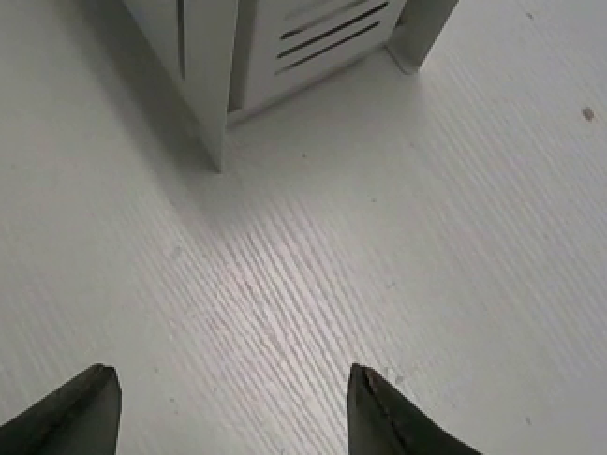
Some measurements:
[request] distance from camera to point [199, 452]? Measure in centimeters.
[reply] 28.7 cm
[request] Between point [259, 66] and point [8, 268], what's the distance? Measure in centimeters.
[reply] 13.3 cm
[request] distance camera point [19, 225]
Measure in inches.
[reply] 12.0 in
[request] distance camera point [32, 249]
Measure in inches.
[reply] 11.9 in
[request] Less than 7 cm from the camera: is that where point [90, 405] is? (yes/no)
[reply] no
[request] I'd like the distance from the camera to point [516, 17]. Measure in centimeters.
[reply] 36.9 cm
